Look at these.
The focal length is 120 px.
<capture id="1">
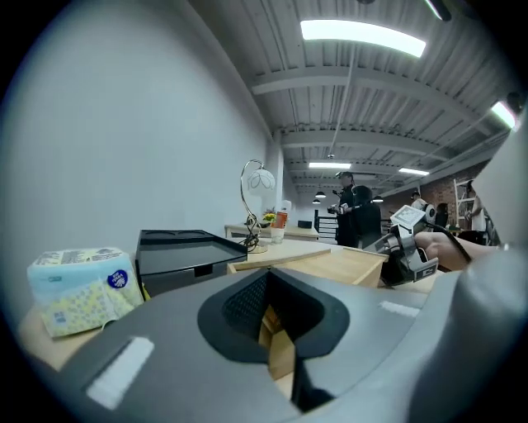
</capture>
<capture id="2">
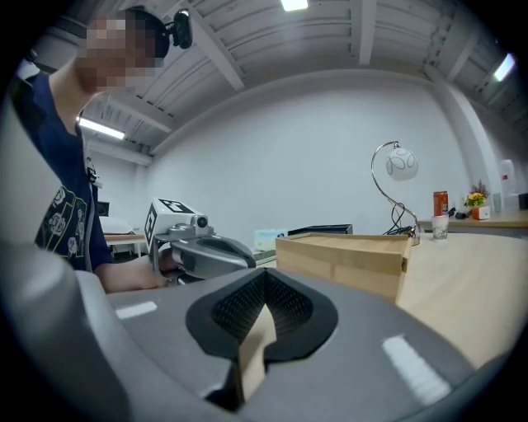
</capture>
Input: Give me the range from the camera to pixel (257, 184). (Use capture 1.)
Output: 52.6 centimetres
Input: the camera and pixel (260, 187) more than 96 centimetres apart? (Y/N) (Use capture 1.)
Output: N
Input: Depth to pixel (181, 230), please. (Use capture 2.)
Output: 15.4 centimetres
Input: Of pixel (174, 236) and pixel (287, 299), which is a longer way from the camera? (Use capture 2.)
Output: Pixel (174, 236)
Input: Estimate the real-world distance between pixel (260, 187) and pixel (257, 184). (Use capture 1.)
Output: 1.8 centimetres
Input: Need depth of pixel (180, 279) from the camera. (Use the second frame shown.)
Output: 14.5 centimetres
